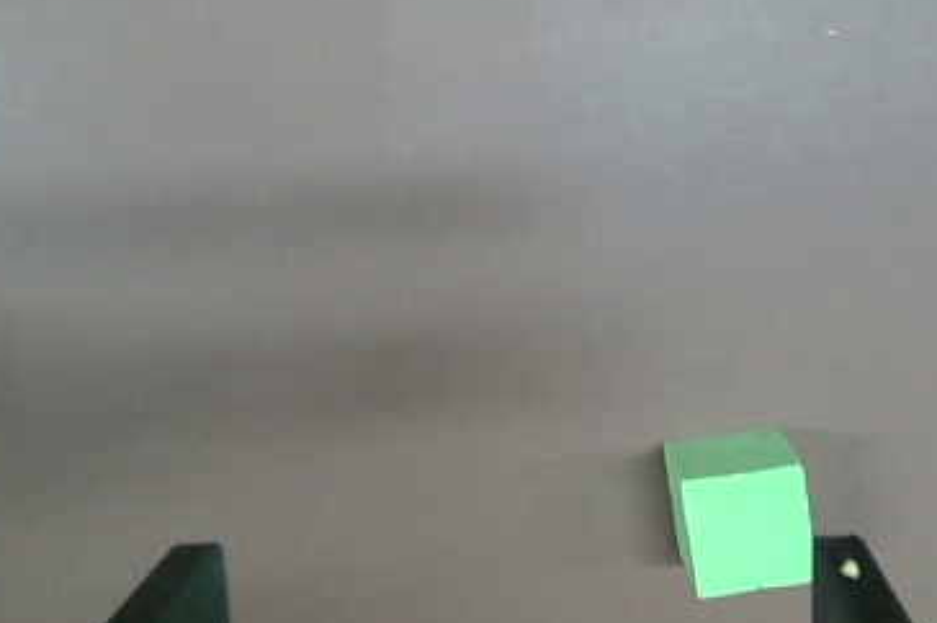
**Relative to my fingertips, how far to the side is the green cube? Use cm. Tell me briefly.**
Just about 8.2 centimeters to the right.

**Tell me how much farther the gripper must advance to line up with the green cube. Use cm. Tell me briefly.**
29.6 centimeters.

